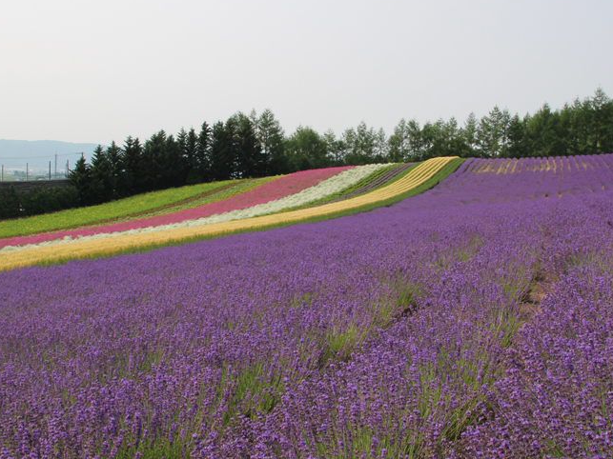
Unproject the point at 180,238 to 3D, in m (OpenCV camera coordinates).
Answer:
(-3.58, 0.26, 12.75)

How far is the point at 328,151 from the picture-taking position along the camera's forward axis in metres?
74.5

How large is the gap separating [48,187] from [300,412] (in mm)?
39700

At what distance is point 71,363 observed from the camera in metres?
2.68

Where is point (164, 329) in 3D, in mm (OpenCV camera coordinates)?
(-1030, 725, 3242)

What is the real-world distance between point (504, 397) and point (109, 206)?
3644cm

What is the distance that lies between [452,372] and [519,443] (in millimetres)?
864

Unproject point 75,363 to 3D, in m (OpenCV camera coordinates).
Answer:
(-1.35, 0.79, 2.63)

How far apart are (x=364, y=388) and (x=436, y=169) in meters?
33.1

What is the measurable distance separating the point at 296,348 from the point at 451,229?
5.17m

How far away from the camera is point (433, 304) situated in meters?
3.54

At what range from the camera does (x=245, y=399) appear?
227 centimetres

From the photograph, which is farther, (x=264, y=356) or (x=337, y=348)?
(x=337, y=348)

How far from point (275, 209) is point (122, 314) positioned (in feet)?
71.2

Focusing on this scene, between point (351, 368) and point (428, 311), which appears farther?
point (428, 311)

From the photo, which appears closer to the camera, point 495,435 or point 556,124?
point 495,435

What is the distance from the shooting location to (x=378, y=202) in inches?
828

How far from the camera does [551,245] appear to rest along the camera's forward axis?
4919 millimetres

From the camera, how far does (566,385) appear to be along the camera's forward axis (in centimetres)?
178

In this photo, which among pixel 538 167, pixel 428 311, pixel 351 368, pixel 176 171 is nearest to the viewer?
pixel 351 368

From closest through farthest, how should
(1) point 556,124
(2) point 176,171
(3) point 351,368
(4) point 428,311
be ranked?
1. (3) point 351,368
2. (4) point 428,311
3. (2) point 176,171
4. (1) point 556,124

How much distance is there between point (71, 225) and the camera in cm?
2601

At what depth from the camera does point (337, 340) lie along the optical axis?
3.19 m
